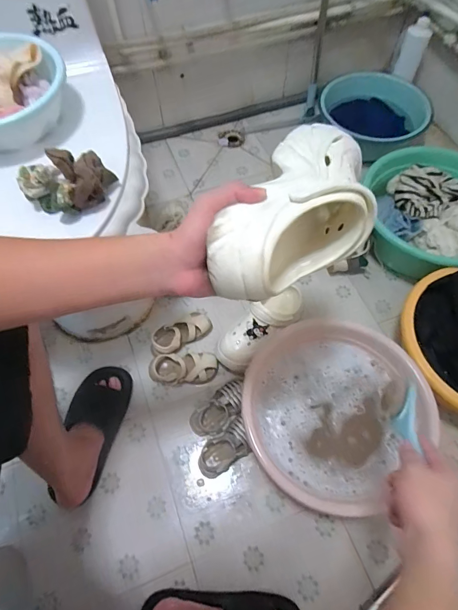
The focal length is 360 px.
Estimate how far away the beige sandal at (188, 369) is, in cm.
82.8
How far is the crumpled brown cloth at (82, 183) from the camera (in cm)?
51.1
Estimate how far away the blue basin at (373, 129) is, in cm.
115.3
